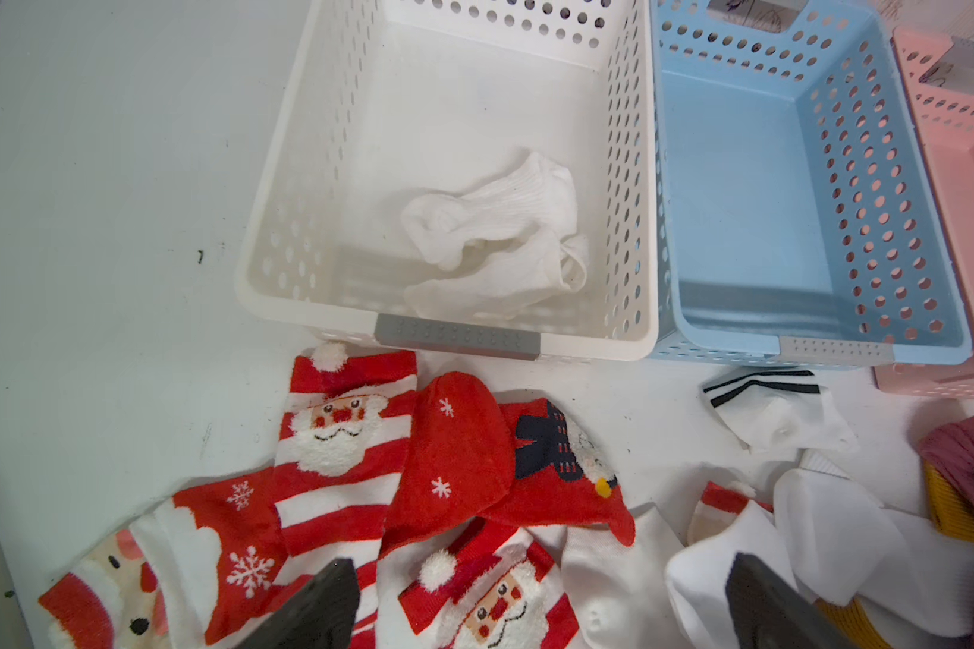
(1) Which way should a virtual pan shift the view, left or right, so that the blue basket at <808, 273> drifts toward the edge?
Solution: Left
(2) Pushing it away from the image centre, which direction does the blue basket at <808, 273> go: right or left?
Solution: Right
